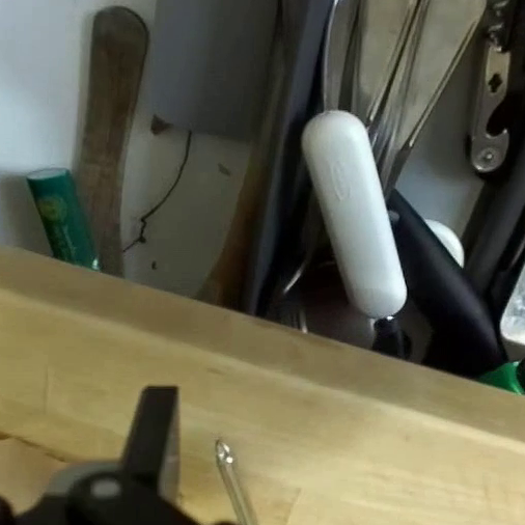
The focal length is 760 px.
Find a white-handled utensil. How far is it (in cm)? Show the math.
Location: (354, 217)
Edges: (331, 244), (391, 228)
Size in pixels = sqrt((391 - 331)**2 + (244 - 228)**2) = 62 px
True size ~ 2.9 cm
Depth = focal length * true size / size in pixels = 760 * 2.9 / 62 = 35.5 cm
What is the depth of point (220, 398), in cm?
24.1
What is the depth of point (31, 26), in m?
0.38
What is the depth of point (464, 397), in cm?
23.7
